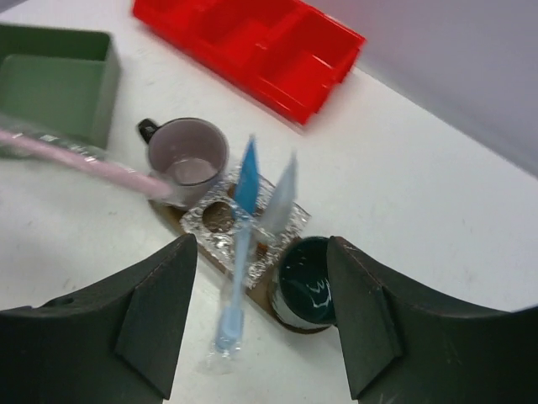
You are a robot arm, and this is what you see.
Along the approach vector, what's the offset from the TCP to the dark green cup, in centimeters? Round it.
In the gripper's forward direction, the gap from the tips to the dark green cup measures 9 centimeters.
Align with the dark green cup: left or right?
To grasp the dark green cup, the jaws have to slide right.
